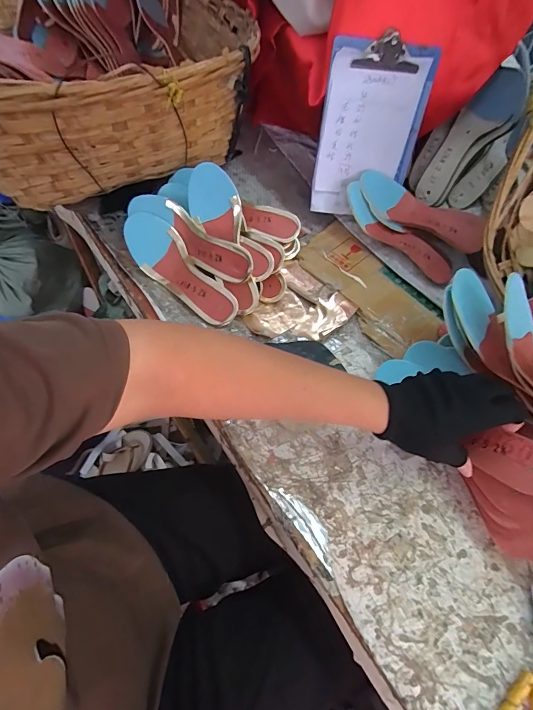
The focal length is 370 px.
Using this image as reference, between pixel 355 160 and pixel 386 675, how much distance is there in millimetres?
630

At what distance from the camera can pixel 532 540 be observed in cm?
36.1

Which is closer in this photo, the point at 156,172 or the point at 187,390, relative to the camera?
the point at 187,390

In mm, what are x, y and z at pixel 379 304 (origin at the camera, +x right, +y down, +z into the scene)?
(164, -73, 539)

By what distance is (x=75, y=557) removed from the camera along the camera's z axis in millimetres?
369

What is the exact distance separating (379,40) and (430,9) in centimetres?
9.1

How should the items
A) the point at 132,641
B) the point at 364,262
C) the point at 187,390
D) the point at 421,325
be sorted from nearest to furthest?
the point at 187,390, the point at 132,641, the point at 421,325, the point at 364,262

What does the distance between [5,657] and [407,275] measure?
586 mm

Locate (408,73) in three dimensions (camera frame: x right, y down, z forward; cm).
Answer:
(19.0, -37.7, 49.7)

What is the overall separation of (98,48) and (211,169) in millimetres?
516

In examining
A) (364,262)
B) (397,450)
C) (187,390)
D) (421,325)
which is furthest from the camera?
(364,262)

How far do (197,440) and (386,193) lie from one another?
2.434 ft

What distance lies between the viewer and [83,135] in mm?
451

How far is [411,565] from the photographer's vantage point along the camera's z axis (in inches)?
14.88

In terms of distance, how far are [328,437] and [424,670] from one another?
0.736ft

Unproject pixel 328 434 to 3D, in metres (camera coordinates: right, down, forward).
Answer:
(0.073, 0.094, 0.440)

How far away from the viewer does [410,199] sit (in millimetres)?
583

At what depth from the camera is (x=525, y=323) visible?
1.324 feet

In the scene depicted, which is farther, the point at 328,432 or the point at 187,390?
the point at 328,432

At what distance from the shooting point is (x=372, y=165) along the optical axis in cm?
57.3

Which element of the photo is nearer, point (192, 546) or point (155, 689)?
point (155, 689)

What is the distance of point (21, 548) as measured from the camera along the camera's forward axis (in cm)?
26.7

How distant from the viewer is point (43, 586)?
0.287m
